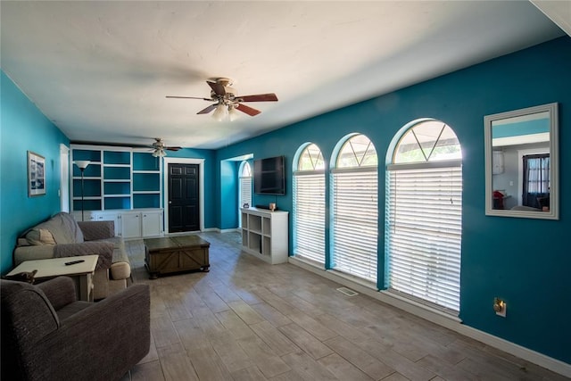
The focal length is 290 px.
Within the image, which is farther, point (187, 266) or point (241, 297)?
point (187, 266)

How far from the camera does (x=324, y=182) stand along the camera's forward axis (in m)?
4.65

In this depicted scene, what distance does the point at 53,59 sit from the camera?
252cm

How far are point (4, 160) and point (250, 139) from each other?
184 inches

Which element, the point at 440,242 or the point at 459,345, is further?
the point at 440,242

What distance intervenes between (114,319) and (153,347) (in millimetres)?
807

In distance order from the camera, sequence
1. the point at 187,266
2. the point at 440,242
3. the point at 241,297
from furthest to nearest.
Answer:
the point at 187,266 > the point at 241,297 > the point at 440,242

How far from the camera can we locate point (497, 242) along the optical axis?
2557mm

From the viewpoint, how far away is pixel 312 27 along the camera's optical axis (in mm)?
2035

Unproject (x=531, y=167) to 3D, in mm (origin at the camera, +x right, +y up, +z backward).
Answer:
(1998, 189, -2357)

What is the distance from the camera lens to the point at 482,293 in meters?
2.65

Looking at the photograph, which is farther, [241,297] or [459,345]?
[241,297]

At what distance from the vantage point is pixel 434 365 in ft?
7.50

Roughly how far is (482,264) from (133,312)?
2956mm

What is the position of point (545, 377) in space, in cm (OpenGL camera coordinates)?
(192, -138, -214)

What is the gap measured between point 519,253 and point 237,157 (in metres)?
6.33

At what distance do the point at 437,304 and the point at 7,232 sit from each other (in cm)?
431

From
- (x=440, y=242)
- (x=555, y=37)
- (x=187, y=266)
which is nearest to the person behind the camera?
(x=555, y=37)

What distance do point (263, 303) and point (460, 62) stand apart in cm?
325

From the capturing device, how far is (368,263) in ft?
12.7

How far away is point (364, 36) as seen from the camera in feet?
7.07

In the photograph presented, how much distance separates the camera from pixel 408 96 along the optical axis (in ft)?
10.8

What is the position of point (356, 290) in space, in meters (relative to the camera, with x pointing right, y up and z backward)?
(0.95, -1.34, -3.88)
